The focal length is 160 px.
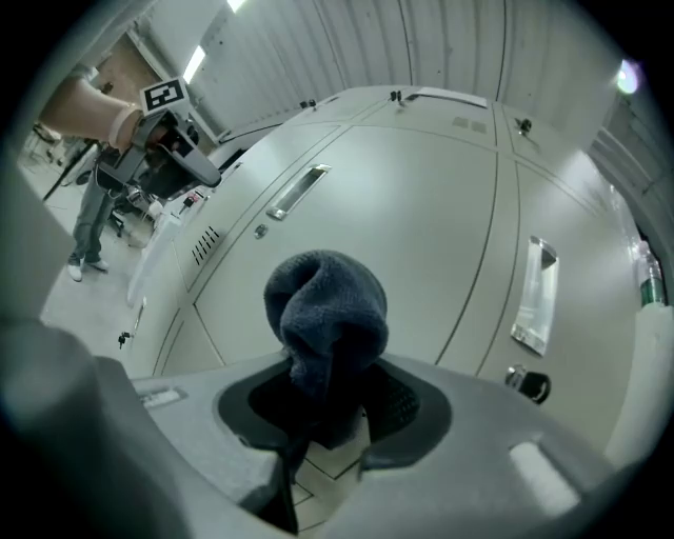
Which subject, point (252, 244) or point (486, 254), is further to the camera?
point (252, 244)

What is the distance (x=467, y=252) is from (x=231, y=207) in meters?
0.343

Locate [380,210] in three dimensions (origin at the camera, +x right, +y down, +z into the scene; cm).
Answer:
(4.4, -6.0, 15.3)

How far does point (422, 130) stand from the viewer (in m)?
0.199

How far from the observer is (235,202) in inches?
9.77

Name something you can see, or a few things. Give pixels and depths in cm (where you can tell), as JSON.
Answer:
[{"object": "door", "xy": [421, 221], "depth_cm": 13.6}, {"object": "cloth", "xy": [324, 315]}]

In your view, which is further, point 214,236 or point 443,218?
point 214,236

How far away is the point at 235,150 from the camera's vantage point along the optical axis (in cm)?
285.0

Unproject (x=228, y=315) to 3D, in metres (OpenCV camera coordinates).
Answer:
(-0.123, 0.051, 0.155)

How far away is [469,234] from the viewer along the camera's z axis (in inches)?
4.66

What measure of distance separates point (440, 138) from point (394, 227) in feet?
0.662

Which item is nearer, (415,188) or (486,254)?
(486,254)

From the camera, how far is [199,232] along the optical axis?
0.254 m

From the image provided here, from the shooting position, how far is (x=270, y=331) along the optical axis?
0.134 m

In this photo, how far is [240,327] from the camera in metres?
0.144

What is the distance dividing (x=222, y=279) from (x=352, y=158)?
0.801 feet

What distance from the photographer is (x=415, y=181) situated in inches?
6.18

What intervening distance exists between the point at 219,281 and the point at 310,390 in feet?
0.594
